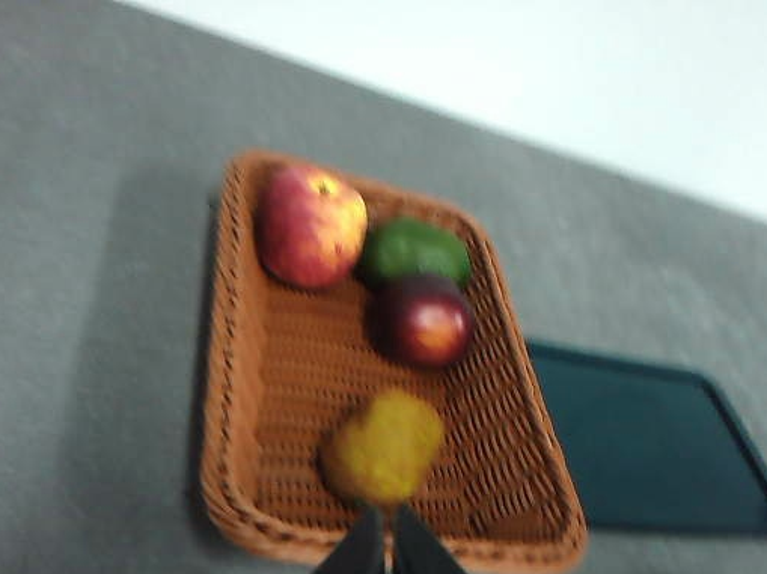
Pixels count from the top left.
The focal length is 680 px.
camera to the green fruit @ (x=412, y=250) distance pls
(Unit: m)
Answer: 0.455 m
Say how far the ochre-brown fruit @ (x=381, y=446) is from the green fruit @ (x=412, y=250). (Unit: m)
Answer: 0.164 m
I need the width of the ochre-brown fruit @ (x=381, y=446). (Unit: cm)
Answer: 6.6 cm
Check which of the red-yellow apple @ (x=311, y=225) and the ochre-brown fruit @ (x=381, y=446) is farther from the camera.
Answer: the red-yellow apple
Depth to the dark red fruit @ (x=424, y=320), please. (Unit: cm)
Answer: 41.6 cm
